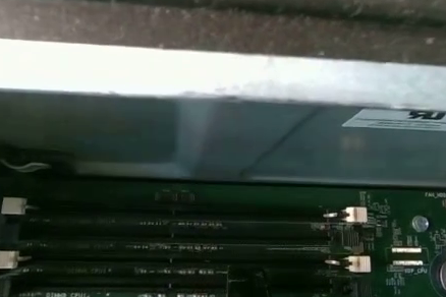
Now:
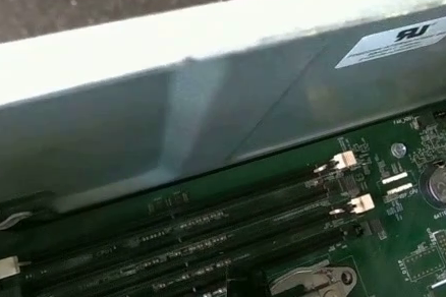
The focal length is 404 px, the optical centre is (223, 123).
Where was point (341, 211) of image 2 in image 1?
[337, 263]
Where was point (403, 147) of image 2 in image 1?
[426, 223]
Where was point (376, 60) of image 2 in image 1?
[390, 130]
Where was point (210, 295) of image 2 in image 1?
[183, 296]
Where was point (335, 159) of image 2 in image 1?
[347, 210]
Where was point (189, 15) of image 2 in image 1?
[128, 54]
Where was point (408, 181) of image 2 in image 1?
[420, 258]
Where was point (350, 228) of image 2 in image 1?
[340, 283]
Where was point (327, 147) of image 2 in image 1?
[344, 197]
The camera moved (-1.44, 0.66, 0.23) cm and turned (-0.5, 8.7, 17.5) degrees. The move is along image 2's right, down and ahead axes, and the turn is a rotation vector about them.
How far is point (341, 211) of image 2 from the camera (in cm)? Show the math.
Match in image 1: (337, 263)
Lens distortion: small
Corrected for the turn = (337, 263) rotated by (0.5, -8.7, -17.5) degrees = (308, 224)
Disparity in x = 308 - 341 = -33 px
Pixels from centre = 308 - 223 = 85 px
Depth = (focal length · move right - pixels from centre · move ahead) / disparity = (404 · (-1.44) - 85 · 0.23) / (-33) = (-581.76 - 19.55) / (-33) = -601.31 / (-33) = 18.2 cm
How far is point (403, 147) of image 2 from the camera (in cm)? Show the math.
Match in image 1: (426, 223)
Lens distortion: small
Corrected for the turn = (426, 223) rotated by (0.5, -8.7, -17.5) degrees = (373, 161)
Disparity in x = 373 - 403 = -30 px
Pixels from centre = 373 - 223 = 150 px
Depth = (focal length · move right - pixels from centre · move ahead) / disparity = (404 · (-1.44) - 150 · 0.23) / (-30) = (-581.76 - 34.5) / (-30) = -616.26 / (-30) = 20.5 cm
